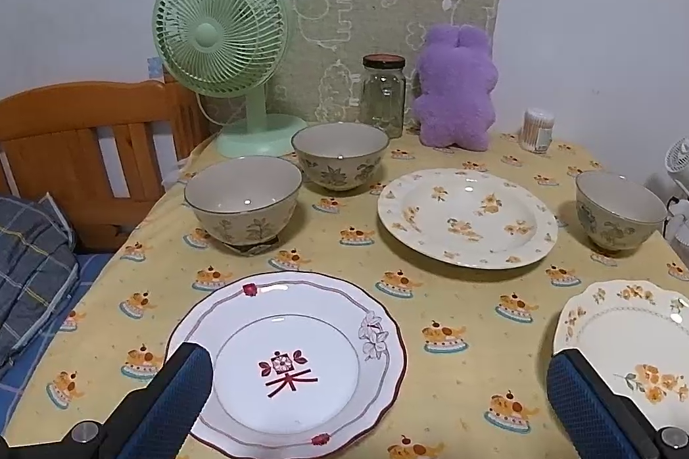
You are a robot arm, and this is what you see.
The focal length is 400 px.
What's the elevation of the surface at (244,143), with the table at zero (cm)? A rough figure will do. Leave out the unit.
2
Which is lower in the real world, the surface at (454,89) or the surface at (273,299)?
surface at (273,299)
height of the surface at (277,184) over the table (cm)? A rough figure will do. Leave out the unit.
5
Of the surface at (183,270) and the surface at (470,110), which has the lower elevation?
surface at (183,270)
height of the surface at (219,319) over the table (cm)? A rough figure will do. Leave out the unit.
2
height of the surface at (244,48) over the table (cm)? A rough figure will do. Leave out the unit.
18
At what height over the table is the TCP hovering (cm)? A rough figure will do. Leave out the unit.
16
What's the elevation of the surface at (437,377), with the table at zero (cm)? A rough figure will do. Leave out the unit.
0
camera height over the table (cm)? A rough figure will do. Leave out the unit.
26
